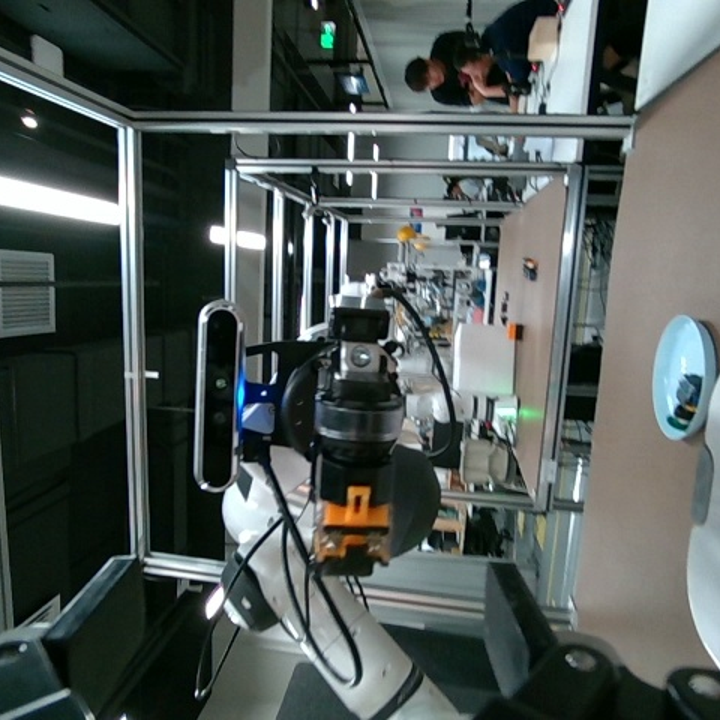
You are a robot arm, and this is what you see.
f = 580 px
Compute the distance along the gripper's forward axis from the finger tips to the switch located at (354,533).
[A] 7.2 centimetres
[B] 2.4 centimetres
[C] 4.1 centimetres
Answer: A
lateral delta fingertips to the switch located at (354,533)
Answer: 1.0 centimetres to the right.
